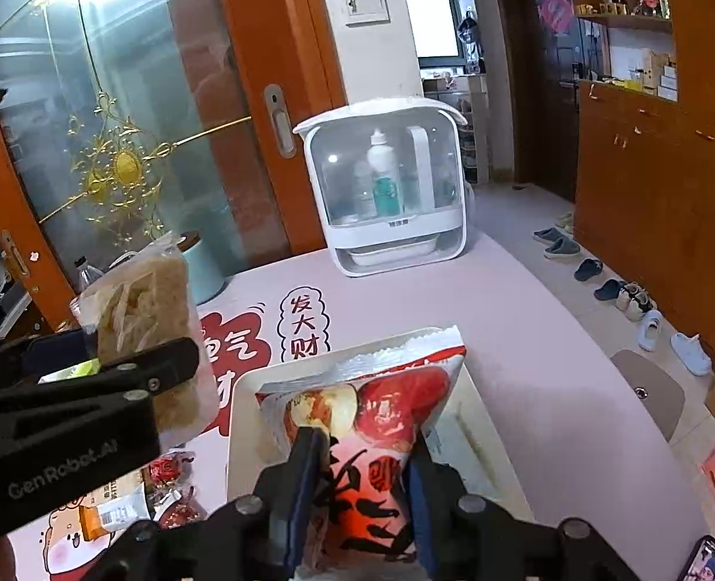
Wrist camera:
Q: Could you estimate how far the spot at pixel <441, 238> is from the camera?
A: 63.6 centimetres
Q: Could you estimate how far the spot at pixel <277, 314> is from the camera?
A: 61.5 centimetres
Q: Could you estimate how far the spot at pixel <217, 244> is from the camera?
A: 80.0 centimetres
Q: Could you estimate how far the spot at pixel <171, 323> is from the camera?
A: 14.4 centimetres
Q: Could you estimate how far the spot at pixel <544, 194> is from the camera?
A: 272.1 centimetres
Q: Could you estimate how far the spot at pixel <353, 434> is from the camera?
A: 10.0 centimetres
